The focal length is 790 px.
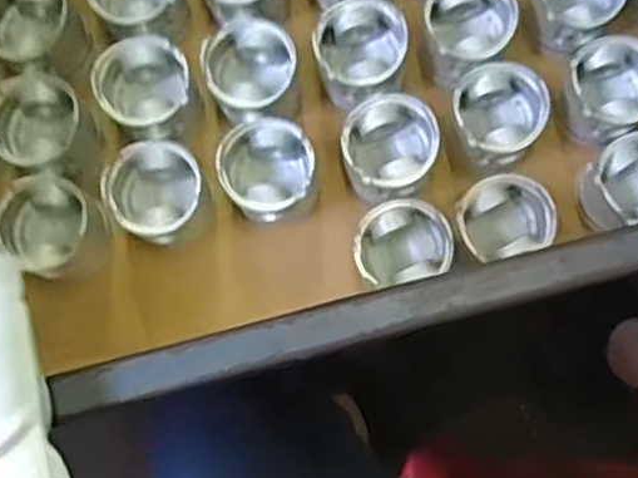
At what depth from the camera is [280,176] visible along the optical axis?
0.81 m

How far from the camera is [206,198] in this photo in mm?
849

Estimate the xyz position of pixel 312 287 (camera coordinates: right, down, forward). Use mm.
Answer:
(-6, 51, 838)

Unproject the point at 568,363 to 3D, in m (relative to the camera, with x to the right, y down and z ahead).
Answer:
(0.288, 0.143, 0.906)

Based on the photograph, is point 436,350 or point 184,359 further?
point 436,350

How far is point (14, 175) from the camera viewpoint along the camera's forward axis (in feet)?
2.78

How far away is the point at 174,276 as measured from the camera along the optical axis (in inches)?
33.22

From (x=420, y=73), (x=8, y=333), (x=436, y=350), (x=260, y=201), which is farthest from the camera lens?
(x=436, y=350)

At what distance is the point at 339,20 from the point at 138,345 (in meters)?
0.39

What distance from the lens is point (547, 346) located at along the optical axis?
0.91 m

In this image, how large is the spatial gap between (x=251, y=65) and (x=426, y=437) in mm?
467

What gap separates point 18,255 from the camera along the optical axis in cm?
78.4

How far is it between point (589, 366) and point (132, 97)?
58.8 cm

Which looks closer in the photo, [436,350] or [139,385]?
[139,385]

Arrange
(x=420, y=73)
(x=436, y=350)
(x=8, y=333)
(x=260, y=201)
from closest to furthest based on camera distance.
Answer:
(x=8, y=333) < (x=260, y=201) < (x=420, y=73) < (x=436, y=350)

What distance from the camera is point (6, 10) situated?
0.84m

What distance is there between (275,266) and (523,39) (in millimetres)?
363

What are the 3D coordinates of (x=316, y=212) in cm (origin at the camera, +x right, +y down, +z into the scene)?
(-0.2, -2.8, 83.6)

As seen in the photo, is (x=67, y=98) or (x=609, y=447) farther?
(x=609, y=447)

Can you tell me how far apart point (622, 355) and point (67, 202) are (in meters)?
0.62

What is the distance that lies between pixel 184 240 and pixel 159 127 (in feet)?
0.41

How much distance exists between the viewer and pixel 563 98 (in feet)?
2.68

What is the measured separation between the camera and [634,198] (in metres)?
0.79
